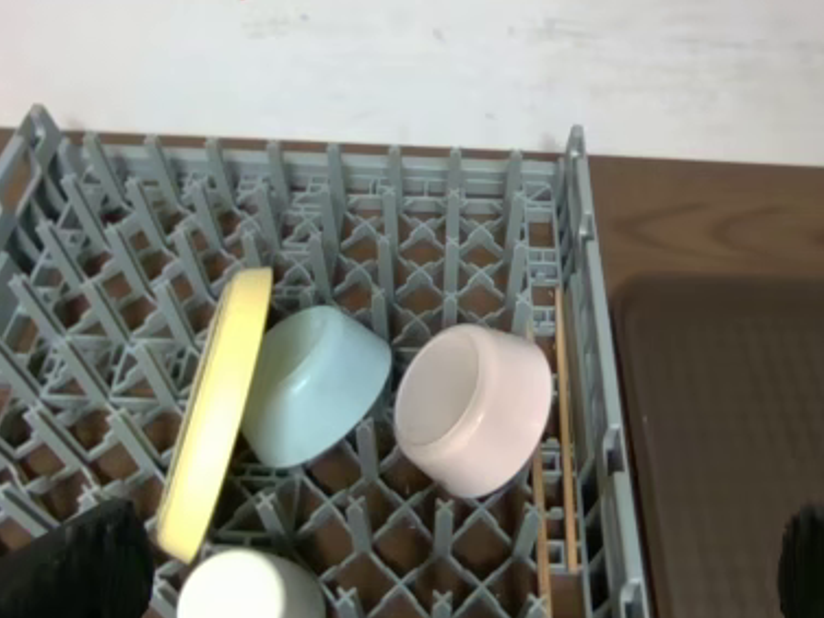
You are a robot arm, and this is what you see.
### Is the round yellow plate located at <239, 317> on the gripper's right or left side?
left

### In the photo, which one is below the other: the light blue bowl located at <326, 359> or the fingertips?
the fingertips

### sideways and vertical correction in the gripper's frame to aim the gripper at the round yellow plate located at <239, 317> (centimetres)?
11.7 to the left, then 10.9 down

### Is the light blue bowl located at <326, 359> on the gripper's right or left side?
left

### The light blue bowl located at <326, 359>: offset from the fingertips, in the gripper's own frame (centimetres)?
8.2 to the left, then 16.4 down, then 31.7 forward

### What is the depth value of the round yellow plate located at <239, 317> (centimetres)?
38.5

